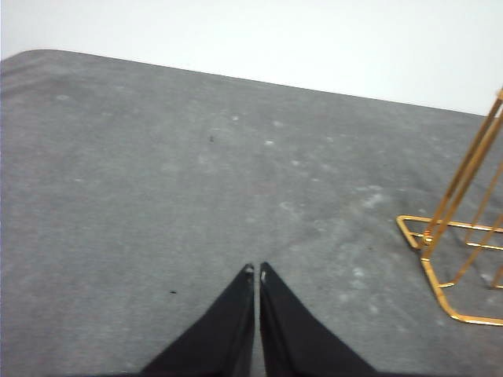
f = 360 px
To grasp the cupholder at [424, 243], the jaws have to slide right.
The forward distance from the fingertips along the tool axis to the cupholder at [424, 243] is 19.7 cm.
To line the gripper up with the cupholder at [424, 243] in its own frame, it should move 15.9 cm to the right and 9.8 cm down.
